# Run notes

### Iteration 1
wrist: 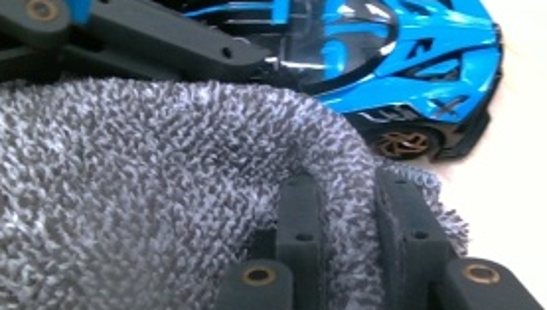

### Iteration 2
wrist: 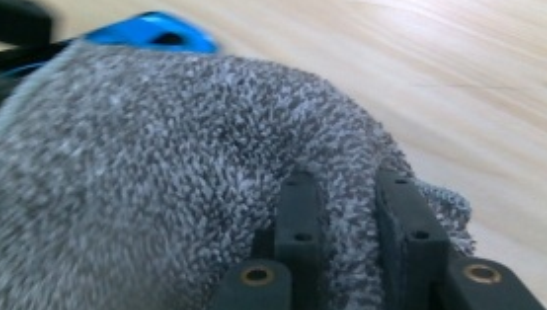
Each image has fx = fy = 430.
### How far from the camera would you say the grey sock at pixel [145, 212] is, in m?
0.092 metres

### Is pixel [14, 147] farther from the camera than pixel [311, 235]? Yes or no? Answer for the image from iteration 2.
yes

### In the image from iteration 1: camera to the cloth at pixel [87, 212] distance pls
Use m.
0.073 metres

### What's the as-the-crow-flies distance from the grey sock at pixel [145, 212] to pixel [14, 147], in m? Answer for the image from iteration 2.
0.031 metres

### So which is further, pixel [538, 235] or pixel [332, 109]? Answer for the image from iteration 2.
pixel [538, 235]

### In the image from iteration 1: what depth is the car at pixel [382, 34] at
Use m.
0.119 metres

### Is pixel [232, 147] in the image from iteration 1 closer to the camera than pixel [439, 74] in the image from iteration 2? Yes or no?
yes

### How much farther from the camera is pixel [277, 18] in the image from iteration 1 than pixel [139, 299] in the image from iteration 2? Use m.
0.027 metres

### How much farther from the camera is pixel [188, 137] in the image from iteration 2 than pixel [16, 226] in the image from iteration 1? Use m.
0.029 metres

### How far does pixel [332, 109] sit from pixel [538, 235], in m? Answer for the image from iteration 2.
0.088 metres

